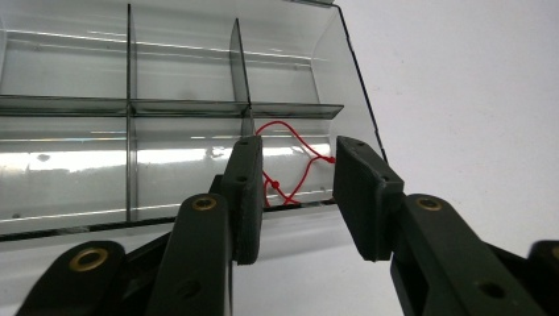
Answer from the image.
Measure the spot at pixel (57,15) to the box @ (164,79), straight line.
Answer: Around 70 mm.
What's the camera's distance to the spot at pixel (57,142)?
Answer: Around 141 mm.
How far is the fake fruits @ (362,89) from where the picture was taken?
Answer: I don't see any fake fruits in this image.
